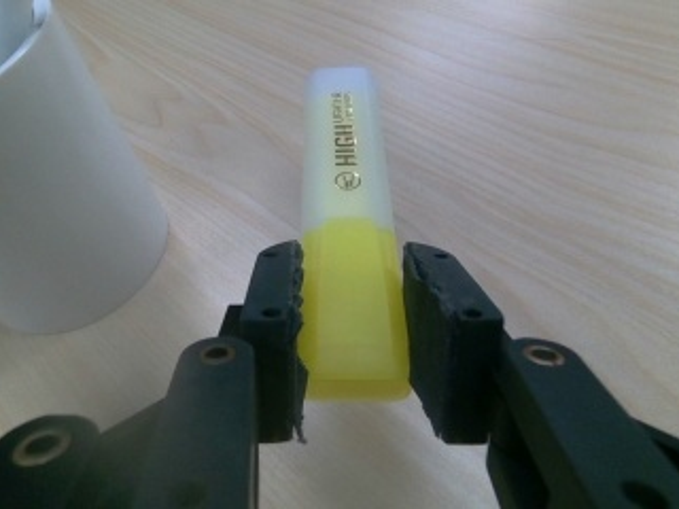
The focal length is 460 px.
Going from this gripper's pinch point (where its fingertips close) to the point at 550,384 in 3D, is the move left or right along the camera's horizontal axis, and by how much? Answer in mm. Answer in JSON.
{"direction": "right", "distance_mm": 27}

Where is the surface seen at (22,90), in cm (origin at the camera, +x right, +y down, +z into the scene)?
(-8.1, -4.2, 11.2)

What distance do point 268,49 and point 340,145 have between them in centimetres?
15.6

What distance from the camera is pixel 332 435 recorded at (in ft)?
0.476

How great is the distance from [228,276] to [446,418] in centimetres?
12.2

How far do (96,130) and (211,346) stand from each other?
107 millimetres

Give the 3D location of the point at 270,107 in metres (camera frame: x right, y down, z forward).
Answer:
(-0.037, -0.078, 0.242)

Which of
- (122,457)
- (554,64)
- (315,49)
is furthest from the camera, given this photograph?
(315,49)

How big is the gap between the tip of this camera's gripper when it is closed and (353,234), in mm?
12

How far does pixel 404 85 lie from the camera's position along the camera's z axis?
243mm

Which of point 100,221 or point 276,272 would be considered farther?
point 100,221

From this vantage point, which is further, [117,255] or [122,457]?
[117,255]

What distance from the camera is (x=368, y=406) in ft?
0.491

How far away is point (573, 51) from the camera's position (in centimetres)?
24.8

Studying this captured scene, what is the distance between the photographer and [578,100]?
0.226 m

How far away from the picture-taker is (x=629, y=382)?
0.149 m

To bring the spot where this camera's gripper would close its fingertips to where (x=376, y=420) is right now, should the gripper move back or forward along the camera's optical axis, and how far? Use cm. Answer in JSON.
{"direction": "forward", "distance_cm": 3.4}

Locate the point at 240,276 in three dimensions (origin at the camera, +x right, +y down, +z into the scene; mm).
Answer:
(-39, 9, 182)

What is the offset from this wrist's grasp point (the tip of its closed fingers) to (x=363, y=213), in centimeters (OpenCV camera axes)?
(0.4, -1.7, 0.9)

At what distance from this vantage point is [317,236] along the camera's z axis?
0.372 ft

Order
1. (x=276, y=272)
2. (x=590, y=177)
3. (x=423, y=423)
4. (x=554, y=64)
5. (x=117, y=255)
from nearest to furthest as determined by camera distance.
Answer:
(x=276, y=272) < (x=423, y=423) < (x=117, y=255) < (x=590, y=177) < (x=554, y=64)

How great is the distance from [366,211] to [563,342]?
86 millimetres

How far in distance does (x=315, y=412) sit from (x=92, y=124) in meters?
0.116

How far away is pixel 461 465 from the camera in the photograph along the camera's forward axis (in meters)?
0.138

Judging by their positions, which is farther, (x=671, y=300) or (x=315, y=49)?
(x=315, y=49)

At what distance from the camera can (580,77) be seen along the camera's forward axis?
0.236 metres

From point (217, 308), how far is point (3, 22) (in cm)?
10.9
